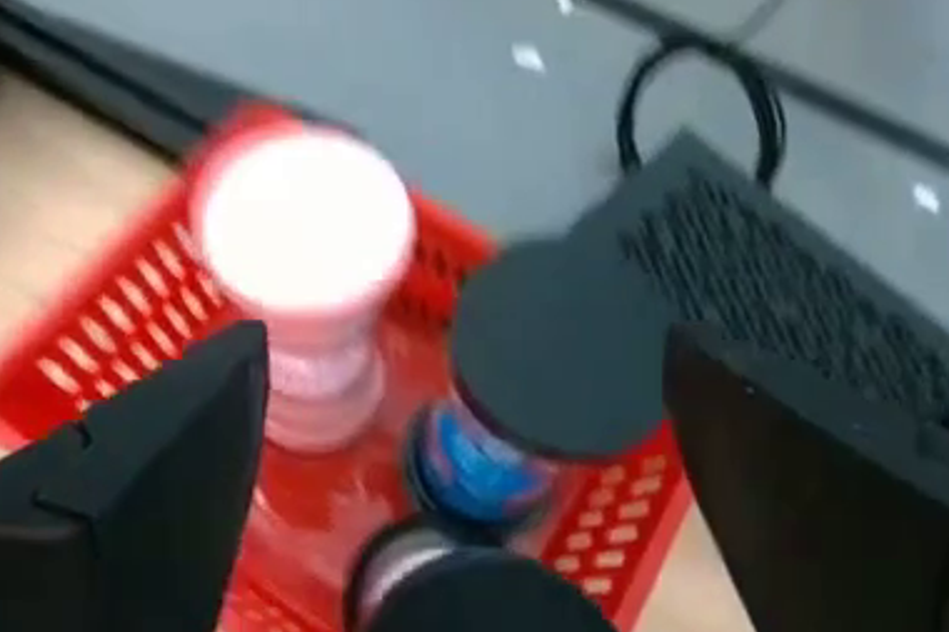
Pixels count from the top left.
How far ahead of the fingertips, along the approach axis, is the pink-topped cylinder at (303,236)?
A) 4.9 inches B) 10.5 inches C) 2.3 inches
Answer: C) 2.3 inches
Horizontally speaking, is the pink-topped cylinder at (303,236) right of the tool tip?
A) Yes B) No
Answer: B) No
